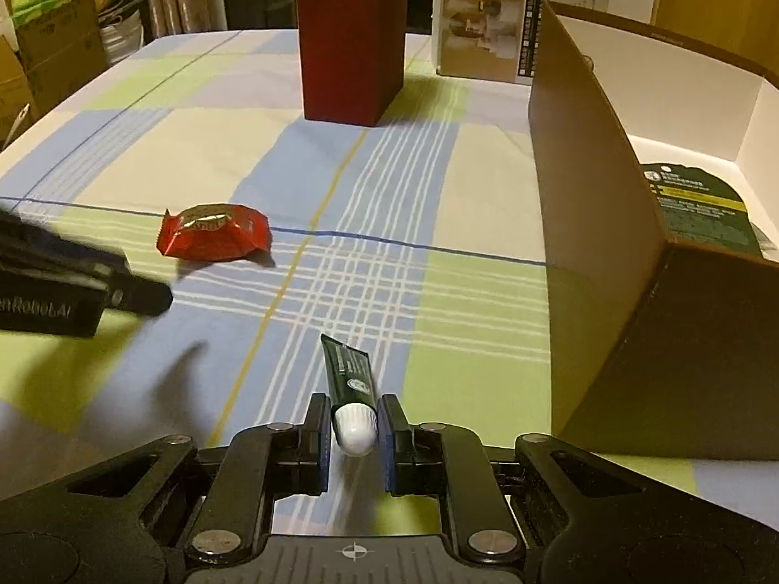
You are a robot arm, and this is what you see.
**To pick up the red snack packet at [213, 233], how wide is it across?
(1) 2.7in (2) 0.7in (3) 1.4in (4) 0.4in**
3

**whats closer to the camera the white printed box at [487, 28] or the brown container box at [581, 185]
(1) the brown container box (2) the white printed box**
1

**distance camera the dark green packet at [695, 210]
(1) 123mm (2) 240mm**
2

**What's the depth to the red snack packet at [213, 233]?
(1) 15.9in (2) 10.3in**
2

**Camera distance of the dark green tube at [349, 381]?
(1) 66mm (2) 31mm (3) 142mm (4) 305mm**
3

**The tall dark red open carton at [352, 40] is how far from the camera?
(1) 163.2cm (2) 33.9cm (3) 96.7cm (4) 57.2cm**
2

